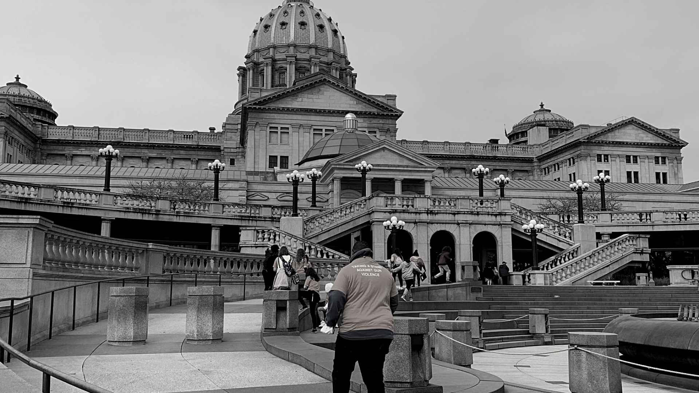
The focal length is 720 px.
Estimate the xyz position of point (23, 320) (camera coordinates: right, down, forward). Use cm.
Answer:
(-585, 222, 1297)

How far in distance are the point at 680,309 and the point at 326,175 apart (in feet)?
169

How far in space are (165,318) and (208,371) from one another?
789 centimetres

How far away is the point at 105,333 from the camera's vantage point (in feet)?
52.9

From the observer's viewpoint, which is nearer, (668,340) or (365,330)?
(365,330)

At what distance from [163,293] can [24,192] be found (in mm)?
21719

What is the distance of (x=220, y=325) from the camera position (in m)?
15.0

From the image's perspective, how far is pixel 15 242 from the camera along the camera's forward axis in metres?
14.7

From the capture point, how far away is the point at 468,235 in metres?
43.4

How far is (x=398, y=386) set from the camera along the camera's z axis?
31.2 ft

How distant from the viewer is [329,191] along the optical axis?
64.4 m

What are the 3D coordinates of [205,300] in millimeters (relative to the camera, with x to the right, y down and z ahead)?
(-2937, 2122, 14695)

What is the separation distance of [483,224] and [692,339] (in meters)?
31.0

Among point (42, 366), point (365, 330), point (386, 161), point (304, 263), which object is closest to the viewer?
point (42, 366)

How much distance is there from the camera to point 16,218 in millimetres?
14727

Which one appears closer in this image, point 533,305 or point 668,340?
point 668,340

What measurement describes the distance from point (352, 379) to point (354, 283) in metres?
2.09

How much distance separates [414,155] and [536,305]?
38.1m

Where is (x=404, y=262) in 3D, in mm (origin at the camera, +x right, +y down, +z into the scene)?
(1940, 2311, 25406)

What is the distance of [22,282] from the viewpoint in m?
14.6

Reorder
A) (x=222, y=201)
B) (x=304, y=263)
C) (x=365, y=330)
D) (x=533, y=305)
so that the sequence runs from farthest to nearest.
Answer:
(x=222, y=201)
(x=533, y=305)
(x=304, y=263)
(x=365, y=330)

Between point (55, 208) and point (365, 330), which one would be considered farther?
point (55, 208)

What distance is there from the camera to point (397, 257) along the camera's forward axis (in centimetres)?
2623
